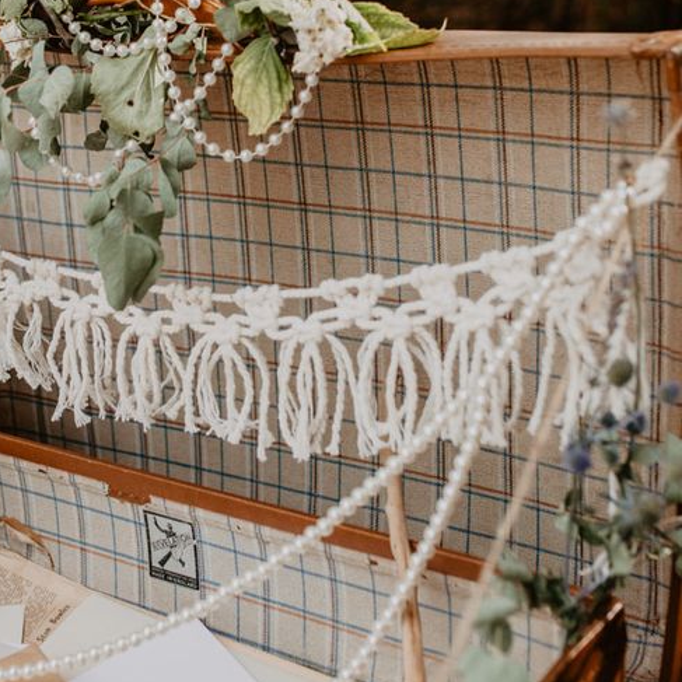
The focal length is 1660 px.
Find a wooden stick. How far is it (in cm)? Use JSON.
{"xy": [411, 607], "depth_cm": 96.6}
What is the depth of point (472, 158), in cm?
108.4
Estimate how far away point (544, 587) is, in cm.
92.0
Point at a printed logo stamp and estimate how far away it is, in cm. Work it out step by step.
Location: (171, 549)
Edge pixels: (150, 510), (188, 587)
Span in the image = √((188 - 150)² + (587 - 510)²) = 86 px
Real span ≈ 6.2 cm
Depth = focal length × real span / span in the image = 1660 × 6.2 / 86 = 119.7 cm
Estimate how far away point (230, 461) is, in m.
1.275
